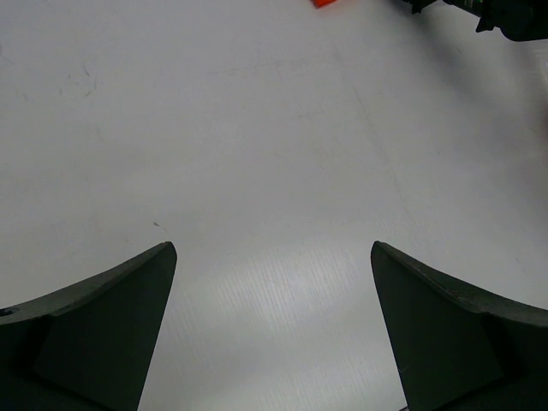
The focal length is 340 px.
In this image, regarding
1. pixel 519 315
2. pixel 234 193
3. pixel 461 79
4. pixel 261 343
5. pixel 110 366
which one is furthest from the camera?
pixel 461 79

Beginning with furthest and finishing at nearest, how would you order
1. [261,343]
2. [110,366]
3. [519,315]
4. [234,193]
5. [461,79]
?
[461,79] → [234,193] → [261,343] → [110,366] → [519,315]

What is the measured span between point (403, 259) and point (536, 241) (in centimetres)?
46.9

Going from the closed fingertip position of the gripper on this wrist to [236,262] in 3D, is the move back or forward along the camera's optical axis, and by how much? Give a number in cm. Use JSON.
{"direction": "forward", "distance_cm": 22.0}

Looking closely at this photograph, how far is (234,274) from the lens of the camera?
1.198 feet

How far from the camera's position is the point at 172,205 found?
14.68 inches

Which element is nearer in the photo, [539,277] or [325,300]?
[325,300]

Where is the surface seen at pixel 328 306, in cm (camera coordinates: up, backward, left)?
(-9.9, -37.6, -6.6)

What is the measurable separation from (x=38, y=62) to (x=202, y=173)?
0.234m

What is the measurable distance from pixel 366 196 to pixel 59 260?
34.9 cm

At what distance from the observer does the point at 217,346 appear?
343mm

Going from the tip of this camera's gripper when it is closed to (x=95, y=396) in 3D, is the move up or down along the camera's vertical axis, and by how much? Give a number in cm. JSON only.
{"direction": "down", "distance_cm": 2.9}

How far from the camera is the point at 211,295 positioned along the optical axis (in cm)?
35.5

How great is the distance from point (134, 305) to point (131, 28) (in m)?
0.435

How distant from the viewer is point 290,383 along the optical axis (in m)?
0.347

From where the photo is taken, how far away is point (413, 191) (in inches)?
17.21

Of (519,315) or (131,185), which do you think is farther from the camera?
(131,185)

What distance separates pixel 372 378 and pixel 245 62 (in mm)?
412

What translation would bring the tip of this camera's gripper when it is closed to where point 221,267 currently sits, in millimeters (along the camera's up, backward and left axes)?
(-37, -215, 49)

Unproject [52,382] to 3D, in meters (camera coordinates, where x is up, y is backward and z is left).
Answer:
(-0.035, -0.071, 0.045)

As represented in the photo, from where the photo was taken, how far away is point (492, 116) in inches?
19.79

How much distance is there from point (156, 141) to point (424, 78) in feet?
1.309

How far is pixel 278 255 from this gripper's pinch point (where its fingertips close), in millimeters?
232

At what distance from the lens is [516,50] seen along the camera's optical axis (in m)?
0.555

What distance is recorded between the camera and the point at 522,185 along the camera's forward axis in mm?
477

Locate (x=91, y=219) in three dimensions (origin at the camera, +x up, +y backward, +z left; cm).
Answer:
(-0.2, -35.4, 18.6)

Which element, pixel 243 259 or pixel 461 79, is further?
pixel 461 79
